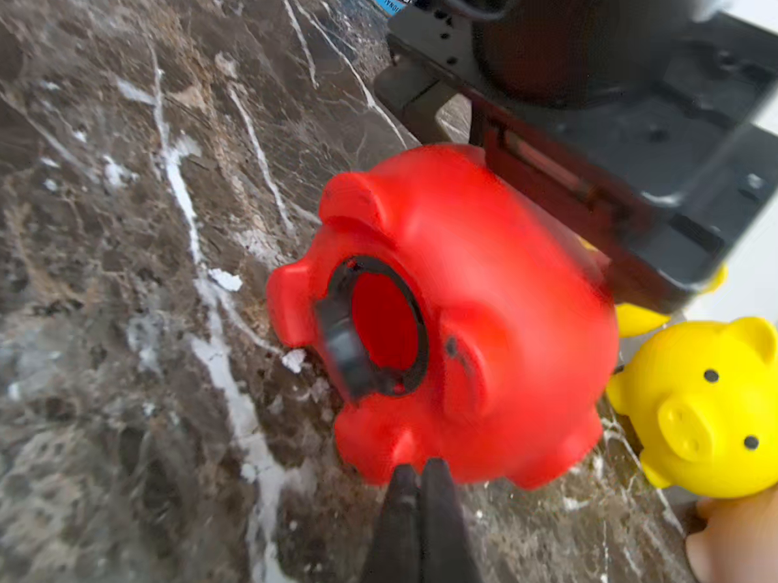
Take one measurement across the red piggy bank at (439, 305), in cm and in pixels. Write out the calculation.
Real size ≈ 10.9 cm
Endpoints: (369, 172), (536, 487)
Apparent size = √((536 − 369)² + (487 − 172)²) = 357 px
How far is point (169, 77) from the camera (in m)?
0.201
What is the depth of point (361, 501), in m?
0.161
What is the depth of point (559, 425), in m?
0.127
